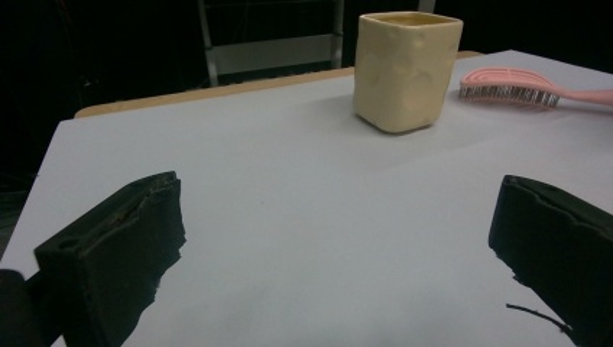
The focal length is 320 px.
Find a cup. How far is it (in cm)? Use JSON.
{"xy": [406, 39], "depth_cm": 28.4}
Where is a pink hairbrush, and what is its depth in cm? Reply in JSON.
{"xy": [499, 84], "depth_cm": 40.3}
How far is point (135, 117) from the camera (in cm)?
38.4
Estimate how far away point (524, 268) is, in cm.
8.0
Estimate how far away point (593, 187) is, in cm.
26.9
